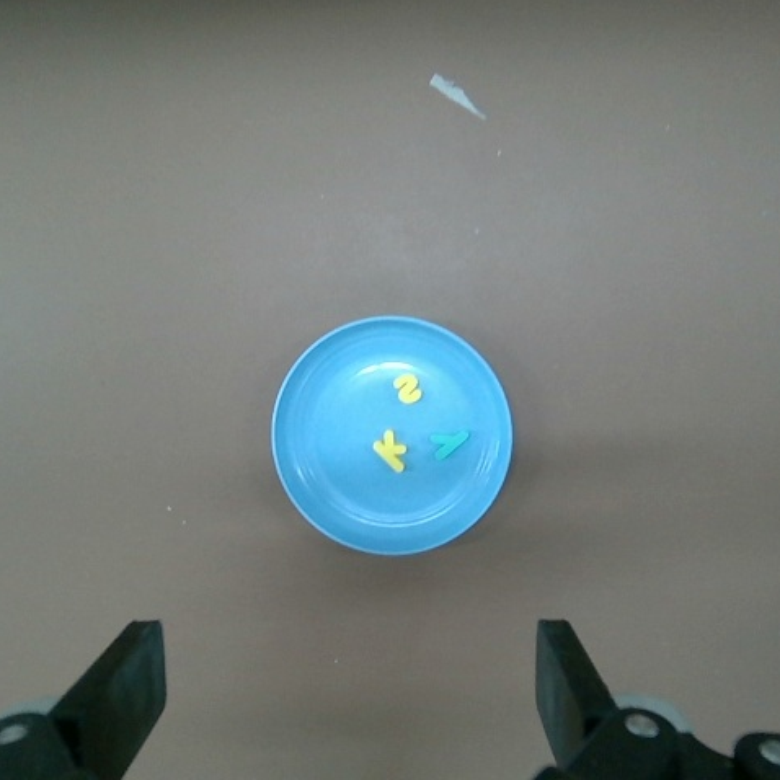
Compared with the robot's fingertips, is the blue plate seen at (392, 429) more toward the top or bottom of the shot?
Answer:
top
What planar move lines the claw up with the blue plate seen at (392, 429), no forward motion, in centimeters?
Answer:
right by 1cm and up by 0cm
